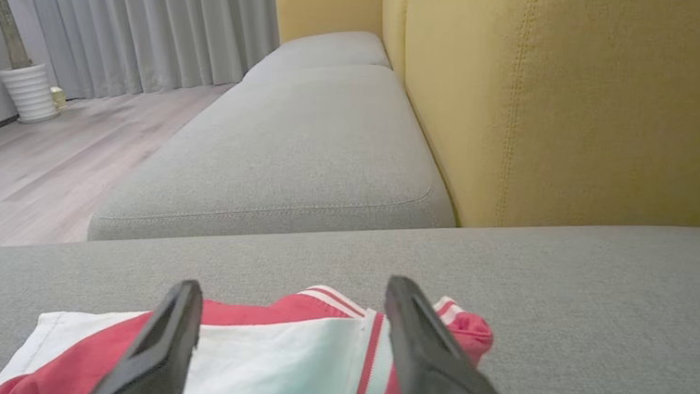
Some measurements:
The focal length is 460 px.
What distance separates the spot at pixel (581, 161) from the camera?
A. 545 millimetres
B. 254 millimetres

A

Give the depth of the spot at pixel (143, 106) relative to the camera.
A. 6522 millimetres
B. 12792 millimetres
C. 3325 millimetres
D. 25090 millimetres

C

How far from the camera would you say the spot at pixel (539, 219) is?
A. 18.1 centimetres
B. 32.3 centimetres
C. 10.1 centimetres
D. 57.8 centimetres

D

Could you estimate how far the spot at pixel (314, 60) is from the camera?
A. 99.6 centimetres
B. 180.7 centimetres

B

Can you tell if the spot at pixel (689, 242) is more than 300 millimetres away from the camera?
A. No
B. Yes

B

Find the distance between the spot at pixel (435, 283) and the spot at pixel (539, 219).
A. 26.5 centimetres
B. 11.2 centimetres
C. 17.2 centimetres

A

